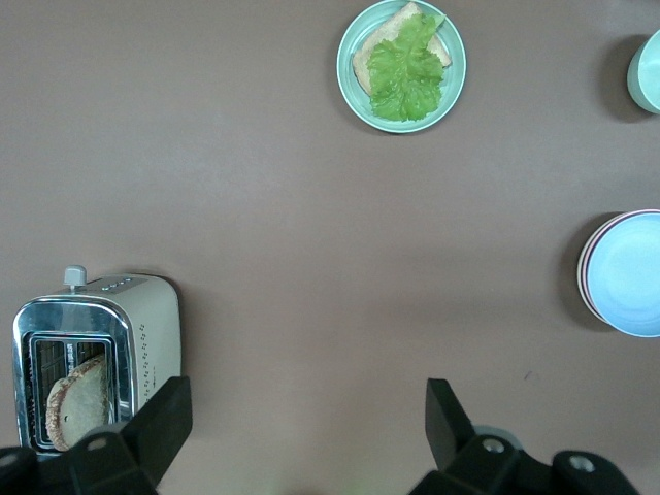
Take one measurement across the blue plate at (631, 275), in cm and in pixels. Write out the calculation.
True span ≈ 18.2 cm
Edge pixels: (622, 220), (622, 331)
Span in pixels = 331 - 220 = 111 px
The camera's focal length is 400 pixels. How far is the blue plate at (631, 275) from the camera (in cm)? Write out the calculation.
Depth = focal length * true span / span in pixels = 400 * 18.2 / 111 = 65.6 cm
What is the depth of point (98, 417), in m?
0.524
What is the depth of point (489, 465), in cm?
9.7
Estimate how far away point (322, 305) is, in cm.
67.2
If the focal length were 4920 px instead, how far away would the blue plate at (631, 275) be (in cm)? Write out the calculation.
Depth = focal length * true span / span in pixels = 4920 * 18.2 / 111 = 806.7 cm
